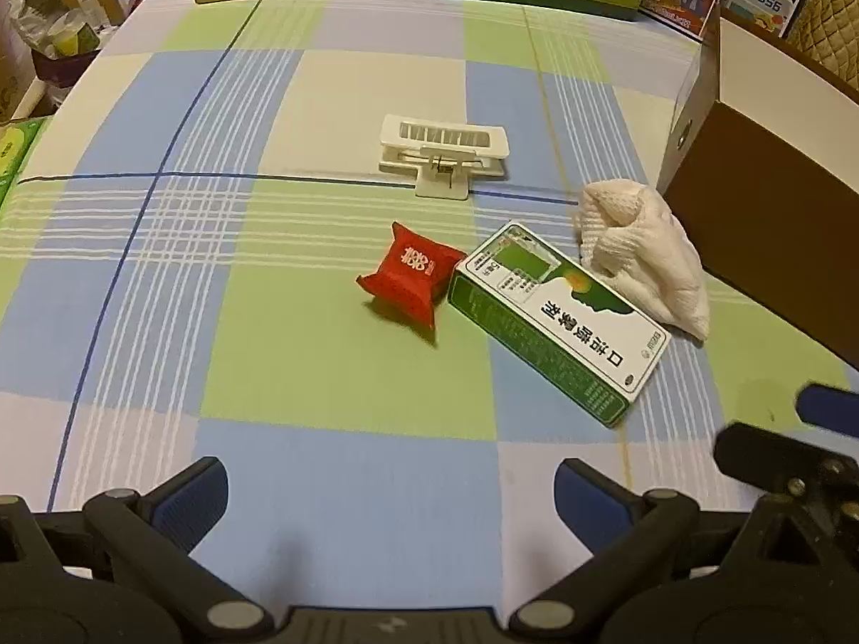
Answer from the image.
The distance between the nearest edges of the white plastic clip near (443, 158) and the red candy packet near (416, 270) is 0.055 m.
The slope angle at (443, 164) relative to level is 74 deg.
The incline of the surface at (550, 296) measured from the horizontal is 2 deg.
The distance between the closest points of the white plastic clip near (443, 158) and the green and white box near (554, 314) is 0.057 m.
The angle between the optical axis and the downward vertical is 33 deg.
